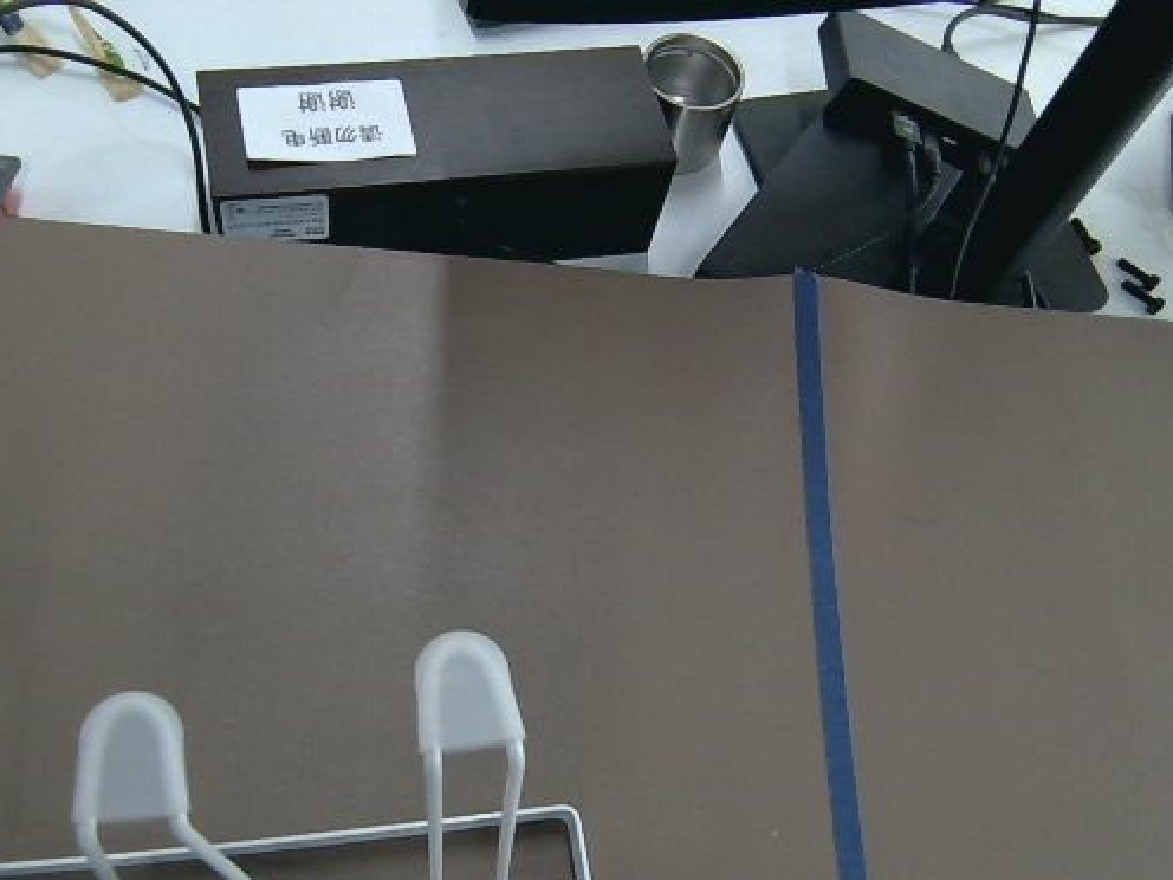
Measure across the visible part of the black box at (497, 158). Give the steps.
Actual span ~ 22.1 cm
Opposite edges: (211, 175), (669, 148)
Apparent span = sqrt((669 - 211)**2 + (175 - 148)**2) = 459 px
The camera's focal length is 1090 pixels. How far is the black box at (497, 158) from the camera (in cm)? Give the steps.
Depth = focal length * actual span / apparent span = 1090 * 22.1 / 459 = 52.5 cm
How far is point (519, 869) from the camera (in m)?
0.36
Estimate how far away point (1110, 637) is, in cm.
41.6
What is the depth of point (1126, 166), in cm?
65.9
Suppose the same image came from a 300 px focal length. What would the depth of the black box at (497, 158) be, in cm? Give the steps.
Depth = focal length * actual span / apparent span = 300 * 22.1 / 459 = 14.4 cm
